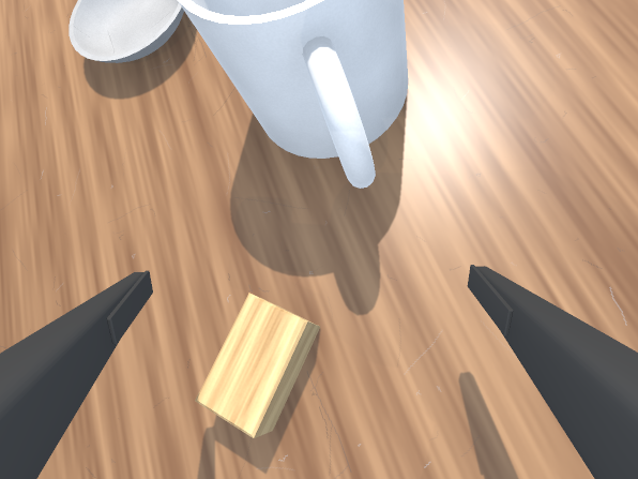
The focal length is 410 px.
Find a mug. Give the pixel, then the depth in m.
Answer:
(310, 35), 0.119 m

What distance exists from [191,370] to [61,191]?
5.05 inches

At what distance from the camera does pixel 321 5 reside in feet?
0.365

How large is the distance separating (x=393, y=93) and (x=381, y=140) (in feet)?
0.073

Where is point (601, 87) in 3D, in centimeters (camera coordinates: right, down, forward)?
(11.6, -6.2, 16.6)

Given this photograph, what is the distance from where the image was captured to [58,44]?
260mm

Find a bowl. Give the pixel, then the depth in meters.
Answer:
(124,17), 0.245 meters

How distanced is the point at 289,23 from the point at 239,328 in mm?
103

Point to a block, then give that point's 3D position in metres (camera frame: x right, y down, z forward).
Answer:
[257,365], at (-0.022, 0.045, 0.145)

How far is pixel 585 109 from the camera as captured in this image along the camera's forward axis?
164 mm

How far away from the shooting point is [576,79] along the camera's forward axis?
0.169m

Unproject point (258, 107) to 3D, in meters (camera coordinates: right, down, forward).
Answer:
(-0.024, -0.053, 0.162)

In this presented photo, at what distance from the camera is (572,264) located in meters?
0.149

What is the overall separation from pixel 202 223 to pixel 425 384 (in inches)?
4.72

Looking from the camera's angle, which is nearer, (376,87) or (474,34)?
(376,87)

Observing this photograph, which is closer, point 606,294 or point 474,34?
point 606,294

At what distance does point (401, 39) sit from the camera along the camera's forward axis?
0.153 meters

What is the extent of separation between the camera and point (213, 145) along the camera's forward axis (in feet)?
0.672

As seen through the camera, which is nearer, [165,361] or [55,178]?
[165,361]

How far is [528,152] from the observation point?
16.5 cm
